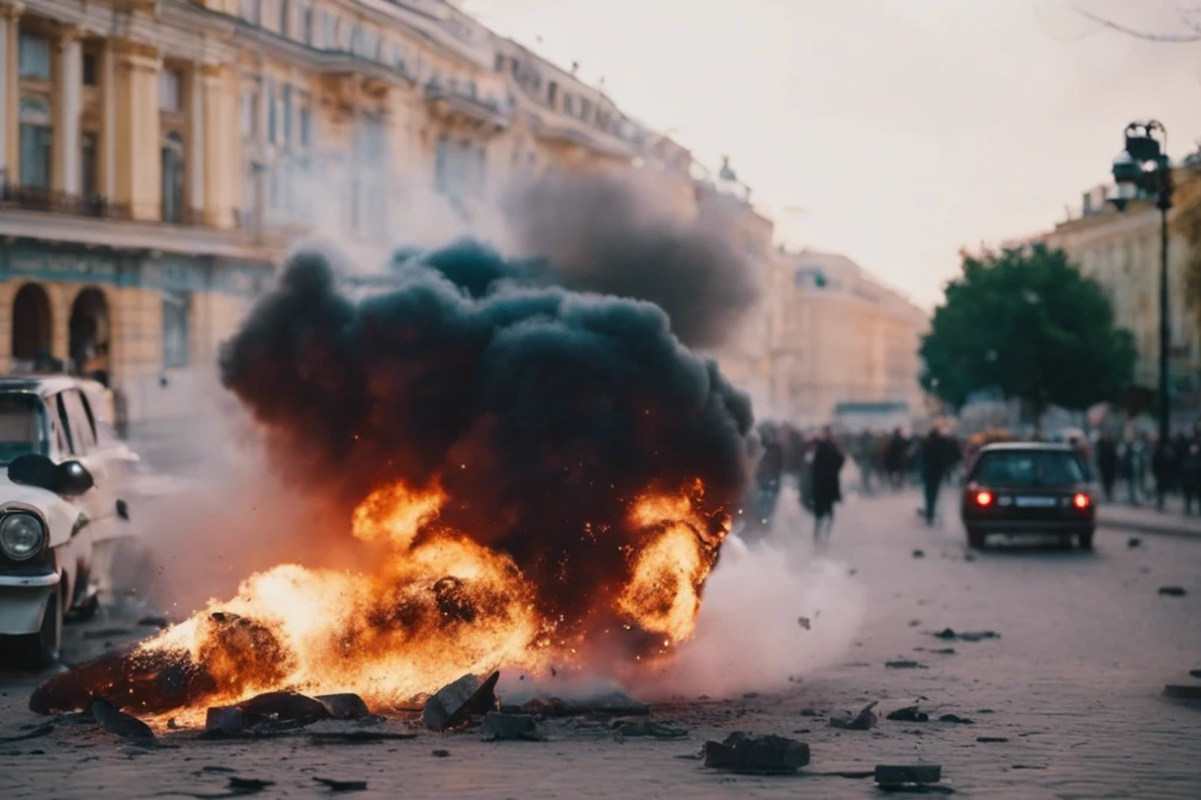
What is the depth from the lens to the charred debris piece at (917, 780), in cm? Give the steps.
Edge pixels: (872, 777), (942, 778)
Physical size across the line of sight ≈ 29.0 cm
Apparent size = √((942 − 872)² + (778 − 777)²) = 70 px
Focal length ≈ 1720 px
Depth = focal length × physical size ÷ apparent size = 1720 × 29.0 ÷ 70 = 712.6 cm
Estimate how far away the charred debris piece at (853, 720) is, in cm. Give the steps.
Edge pixels: (828, 721), (879, 702)
Physical size across the line of sight ≈ 29.0 cm
Apparent size = √((879 − 828)² + (721 − 702)²) = 54 px
Depth = focal length × physical size ÷ apparent size = 1720 × 29.0 ÷ 54 = 923.7 cm
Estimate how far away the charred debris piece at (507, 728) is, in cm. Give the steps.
Edge pixels: (480, 726), (538, 726)
Physical size across the line of sight ≈ 28.7 cm
Apparent size = 538 − 480 = 58 px
Depth = focal length × physical size ÷ apparent size = 1720 × 28.7 ÷ 58 = 851.1 cm
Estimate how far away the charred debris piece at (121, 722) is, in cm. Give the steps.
Edge pixels: (89, 705), (154, 740)
Physical size across the line of sight ≈ 36.2 cm
Apparent size = √((154 − 89)² + (740 − 705)²) = 74 px
Depth = focal length × physical size ÷ apparent size = 1720 × 36.2 ÷ 74 = 841.4 cm
